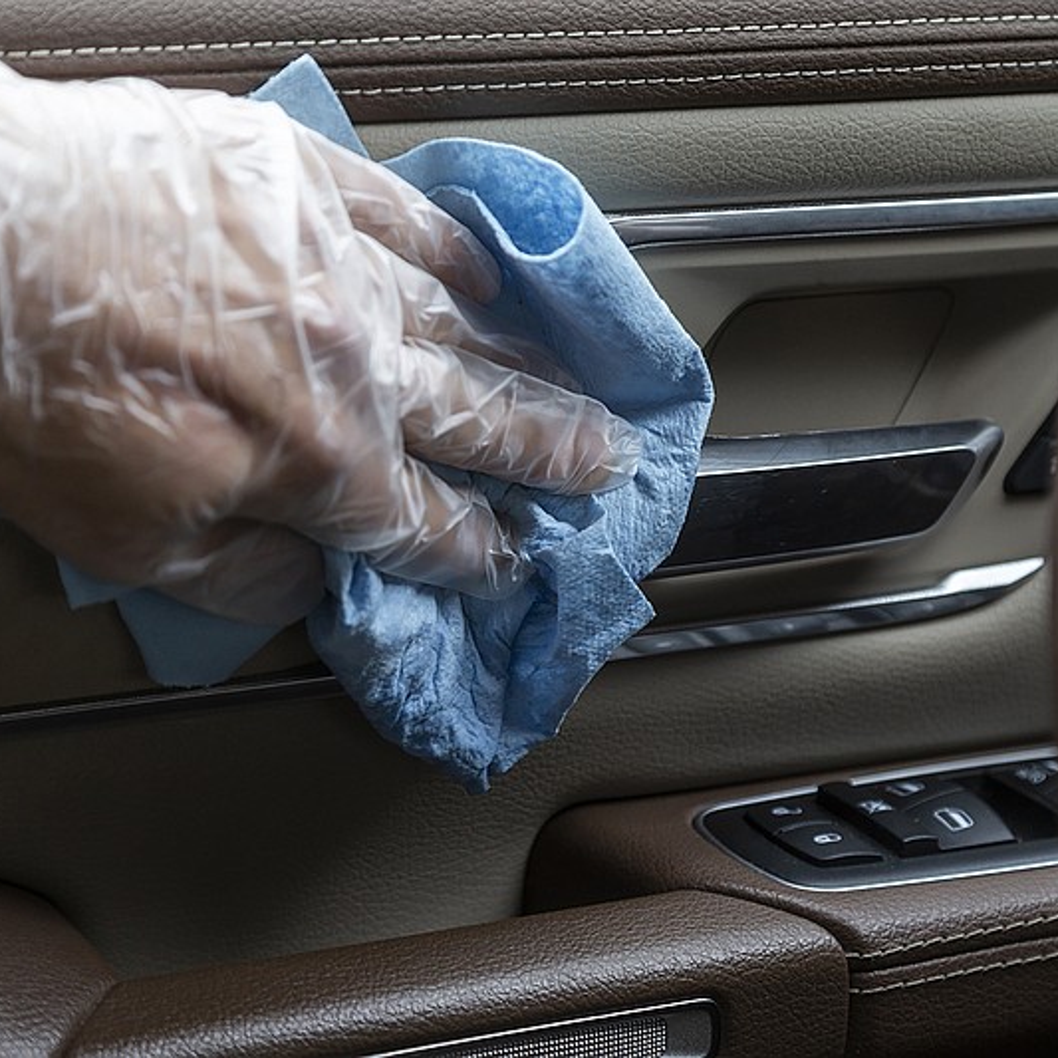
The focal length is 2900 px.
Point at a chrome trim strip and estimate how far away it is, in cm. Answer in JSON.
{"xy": [858, 217], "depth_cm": 83.2}
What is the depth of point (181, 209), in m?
0.68
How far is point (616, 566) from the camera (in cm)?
76.9
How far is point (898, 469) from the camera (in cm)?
86.7
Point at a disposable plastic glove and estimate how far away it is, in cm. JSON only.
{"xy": [211, 346], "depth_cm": 68.2}
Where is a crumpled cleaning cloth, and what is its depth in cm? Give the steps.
Position in the image: (572, 540)
Endpoints: (203, 683), (638, 266)
Size in the image = sqrt((638 - 203)^2 + (683 - 266)^2) = 603 px
Real size ≈ 15.9 cm
Depth = focal length * real size / size in the image = 2900 * 15.9 / 603 = 76.5 cm
